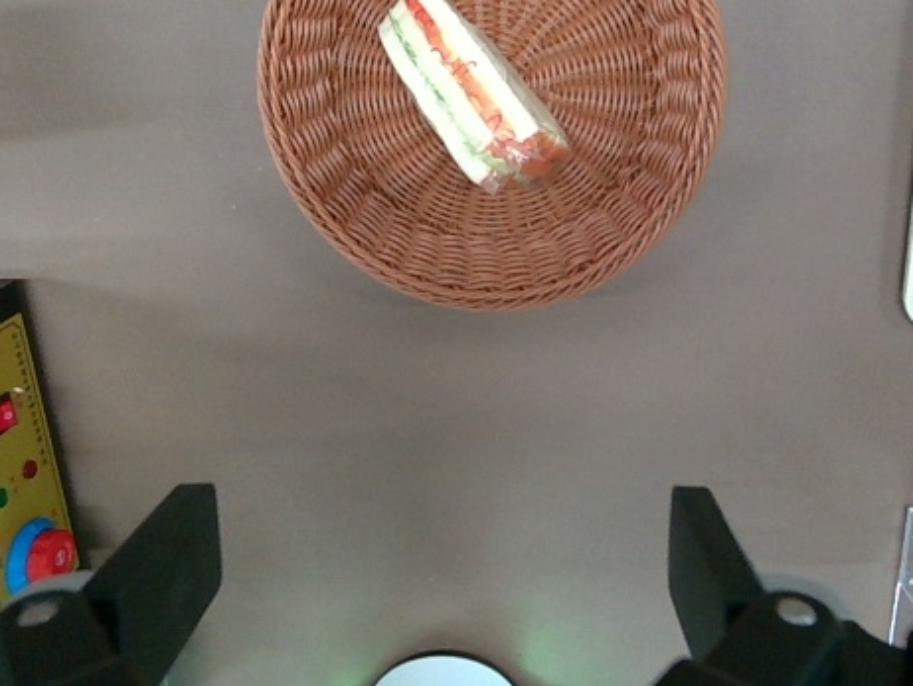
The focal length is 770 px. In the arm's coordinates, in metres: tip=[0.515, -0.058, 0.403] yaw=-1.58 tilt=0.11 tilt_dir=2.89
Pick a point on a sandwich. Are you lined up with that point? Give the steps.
Sandwich: at (469, 84)
Spot straight below the gripper: (501, 173)
Error right in the image ≈ -0.015 m
Error up in the image ≈ 0.069 m
Image right, in the arm's axes = (cos(yaw), sin(yaw)) = (cos(-1.58), sin(-1.58)) = (-0.009, -1.000)
Image up, in the arm's axes = (-sin(yaw), cos(yaw)) = (1.000, -0.009)
Move = error right * image right + error up * image up = -0.015 * (-0.009, -1.000) + 0.069 * (1.000, -0.009) = (0.069, 0.014) m
Target = tip + move = (0.515, -0.058) + (0.069, 0.014) = (0.584, -0.044) m
Distance to move = sqrt(0.069^2 + 0.014^2) = 0.070 m
Lined up (within 0.02 m)? 0.070 >= 0.02, so no
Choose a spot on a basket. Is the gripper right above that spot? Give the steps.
Basket: at (325, 192)
Spot straight below the gripper: (501, 173)
Error right in the image ≈ -0.117 m
Error up in the image ≈ -0.004 m
Image right, in the arm's axes = (cos(yaw), sin(yaw)) = (cos(-1.58), sin(-1.58)) = (-0.009, -1.000)
Image up, in the arm's axes = (-sin(yaw), cos(yaw)) = (1.000, -0.009)
Move = error right * image right + error up * image up = -0.117 * (-0.009, -1.000) + (-0.004) * (1.000, -0.009) = (-0.003, 0.117) m
Target = tip + move = (0.515, -0.058) + (-0.003, 0.117) = (0.512, 0.059) m
Distance to move = sqrt((-0.003)^2 + 0.117^2) = 0.117 m
Lined up (within 0.02 m)? 0.117 >= 0.02, so no
